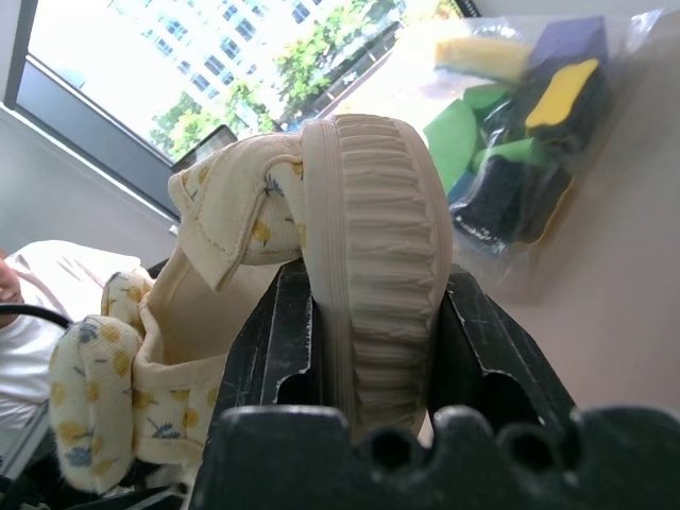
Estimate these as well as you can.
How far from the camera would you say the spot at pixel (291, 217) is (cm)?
8.5 cm or so.

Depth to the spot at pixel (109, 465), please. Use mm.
About 117 mm from the camera.

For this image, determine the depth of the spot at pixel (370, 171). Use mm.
It's about 74 mm away.

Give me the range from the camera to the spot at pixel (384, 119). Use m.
0.084 m or so.

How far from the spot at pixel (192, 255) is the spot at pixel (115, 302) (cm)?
My estimate is 5.9 cm.

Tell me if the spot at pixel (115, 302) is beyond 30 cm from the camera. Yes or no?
no

